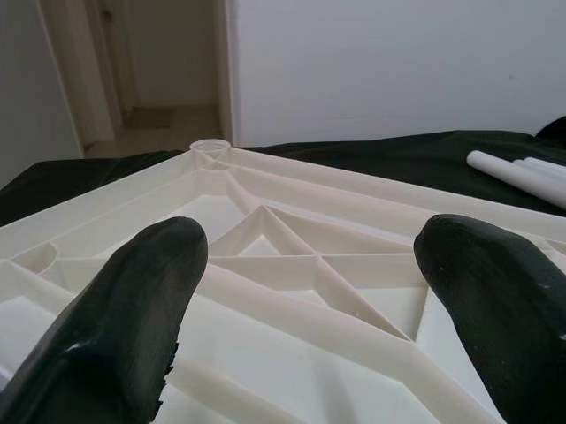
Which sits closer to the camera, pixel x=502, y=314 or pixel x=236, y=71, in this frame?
pixel x=502, y=314

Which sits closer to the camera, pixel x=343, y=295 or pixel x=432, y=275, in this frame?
pixel x=432, y=275

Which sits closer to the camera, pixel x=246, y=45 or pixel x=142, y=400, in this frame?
pixel x=142, y=400

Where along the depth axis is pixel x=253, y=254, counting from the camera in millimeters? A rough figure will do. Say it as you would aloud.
three hundred twenty-five millimetres

